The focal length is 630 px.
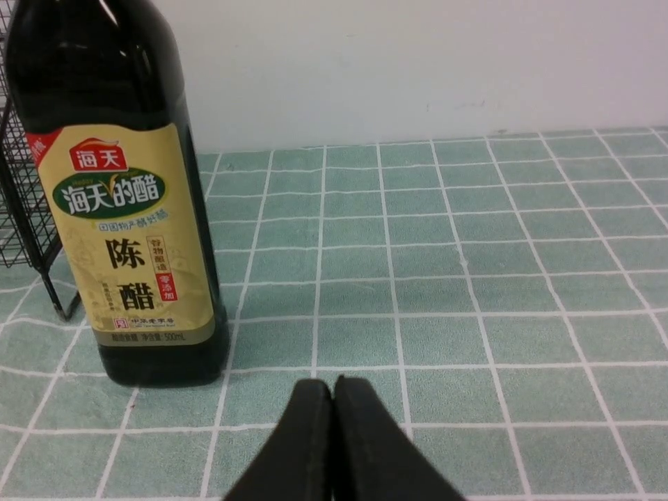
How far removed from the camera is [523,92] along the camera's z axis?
22.00 inches

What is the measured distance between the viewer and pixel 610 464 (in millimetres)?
288

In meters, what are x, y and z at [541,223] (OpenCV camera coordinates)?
(0.147, -0.019, 0.456)

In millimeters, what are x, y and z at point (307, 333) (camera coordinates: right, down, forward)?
(-16, 49, 373)

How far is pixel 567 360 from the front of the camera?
1.127 ft

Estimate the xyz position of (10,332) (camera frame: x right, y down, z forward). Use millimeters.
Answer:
(-201, 51, 386)

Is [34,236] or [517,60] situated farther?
[517,60]

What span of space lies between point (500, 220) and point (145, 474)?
0.974 feet

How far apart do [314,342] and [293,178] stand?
209 mm

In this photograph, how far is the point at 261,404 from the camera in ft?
1.076

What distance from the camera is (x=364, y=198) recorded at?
50.1 centimetres

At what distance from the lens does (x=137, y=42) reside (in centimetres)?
23.8

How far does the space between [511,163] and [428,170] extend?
6.9 centimetres

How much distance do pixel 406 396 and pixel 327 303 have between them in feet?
0.295

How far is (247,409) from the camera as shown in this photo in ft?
1.069

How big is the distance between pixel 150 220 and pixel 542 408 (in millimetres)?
209

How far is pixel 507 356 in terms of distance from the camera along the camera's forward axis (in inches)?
13.70

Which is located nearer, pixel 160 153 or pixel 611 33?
pixel 160 153

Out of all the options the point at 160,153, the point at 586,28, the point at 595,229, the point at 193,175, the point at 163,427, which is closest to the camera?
the point at 160,153

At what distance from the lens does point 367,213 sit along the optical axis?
48.2 centimetres

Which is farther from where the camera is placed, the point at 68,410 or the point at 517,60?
the point at 517,60

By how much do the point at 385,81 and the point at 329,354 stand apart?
28.9 cm

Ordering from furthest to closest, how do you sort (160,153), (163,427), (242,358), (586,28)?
1. (586,28)
2. (242,358)
3. (163,427)
4. (160,153)
